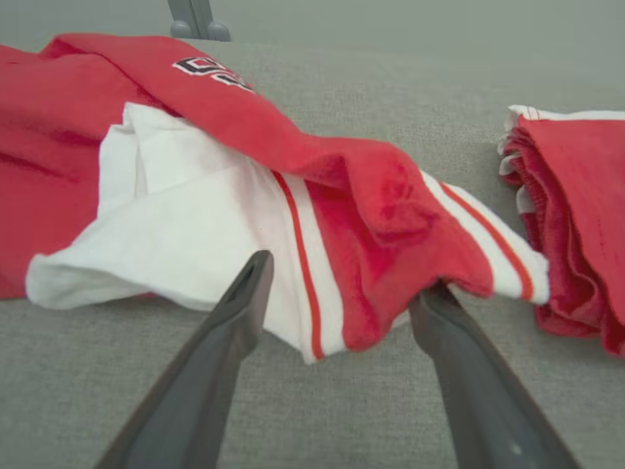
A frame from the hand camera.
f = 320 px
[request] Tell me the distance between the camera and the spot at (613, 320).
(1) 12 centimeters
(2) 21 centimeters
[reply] 1
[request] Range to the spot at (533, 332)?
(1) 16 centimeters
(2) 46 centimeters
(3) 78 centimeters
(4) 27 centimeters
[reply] 1
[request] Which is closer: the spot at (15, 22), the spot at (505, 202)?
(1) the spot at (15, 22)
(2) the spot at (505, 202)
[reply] 2
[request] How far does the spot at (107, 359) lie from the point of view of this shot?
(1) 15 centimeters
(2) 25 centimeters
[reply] 1
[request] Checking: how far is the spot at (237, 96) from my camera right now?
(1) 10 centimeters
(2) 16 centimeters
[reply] 2
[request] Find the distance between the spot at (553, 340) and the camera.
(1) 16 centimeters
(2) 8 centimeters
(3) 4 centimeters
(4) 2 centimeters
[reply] 1
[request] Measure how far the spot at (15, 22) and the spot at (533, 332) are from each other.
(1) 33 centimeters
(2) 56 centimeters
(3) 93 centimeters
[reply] 3
